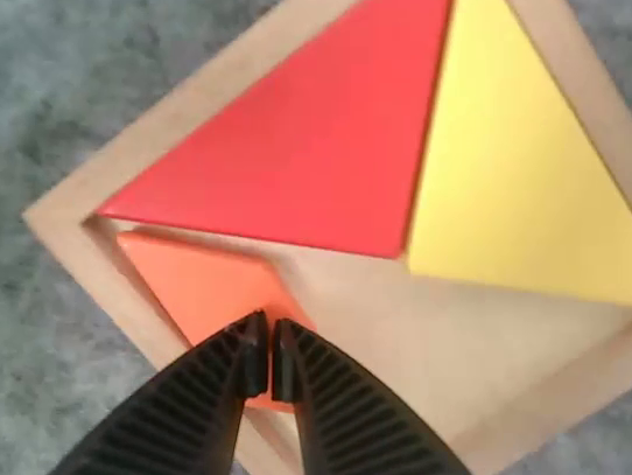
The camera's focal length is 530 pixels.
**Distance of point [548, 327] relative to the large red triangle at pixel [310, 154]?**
0.079 metres

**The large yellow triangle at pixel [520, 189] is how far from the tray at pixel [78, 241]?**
0.100 metres

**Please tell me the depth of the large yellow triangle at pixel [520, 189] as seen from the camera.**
0.122 metres

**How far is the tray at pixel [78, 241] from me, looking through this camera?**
0.118 metres

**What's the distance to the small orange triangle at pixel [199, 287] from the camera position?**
0.126 metres

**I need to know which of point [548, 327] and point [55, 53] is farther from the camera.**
point [548, 327]

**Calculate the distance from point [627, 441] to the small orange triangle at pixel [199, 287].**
0.131 metres

